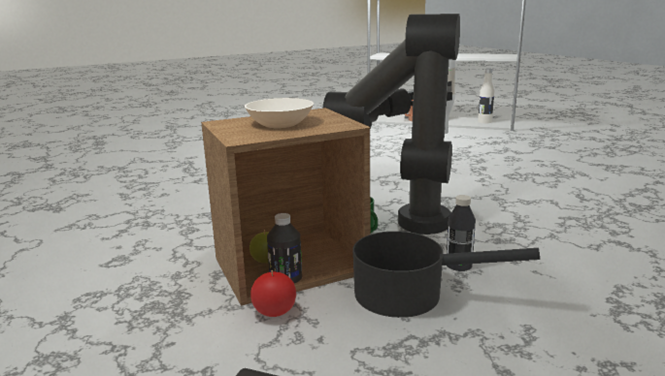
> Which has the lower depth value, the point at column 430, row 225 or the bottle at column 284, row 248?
bottle at column 284, row 248
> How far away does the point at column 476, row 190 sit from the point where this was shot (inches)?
61.4
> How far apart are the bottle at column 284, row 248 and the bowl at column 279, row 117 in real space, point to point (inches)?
9.9
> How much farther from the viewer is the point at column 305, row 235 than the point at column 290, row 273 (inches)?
8.6
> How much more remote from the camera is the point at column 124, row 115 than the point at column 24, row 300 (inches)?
64.9
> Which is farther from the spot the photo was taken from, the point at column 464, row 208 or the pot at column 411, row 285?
point at column 464, row 208
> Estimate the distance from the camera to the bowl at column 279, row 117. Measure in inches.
38.6
